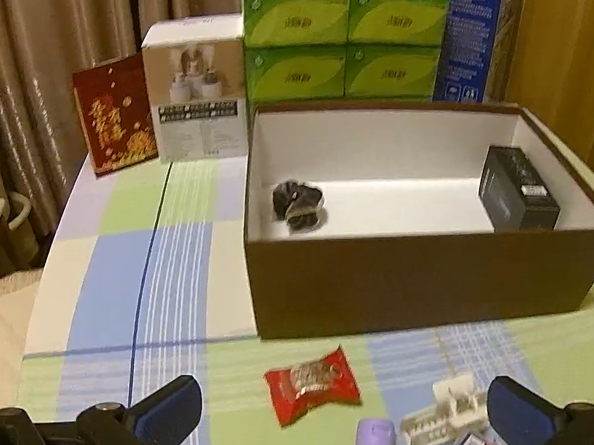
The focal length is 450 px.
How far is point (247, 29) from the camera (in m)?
0.490
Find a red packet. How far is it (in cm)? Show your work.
Location: (313, 393)
Opposite edges: (270, 401), (353, 374)
Apparent size = √((353 − 270)² + (401 − 374)²) = 87 px
Physical size ≈ 7.1 cm
Depth = focal length × physical size / apparent size = 450 × 7.1 / 87 = 36.7 cm
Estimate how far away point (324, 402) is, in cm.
36.0
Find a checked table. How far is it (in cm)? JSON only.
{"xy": [123, 273], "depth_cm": 45.2}
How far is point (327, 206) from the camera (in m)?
0.544
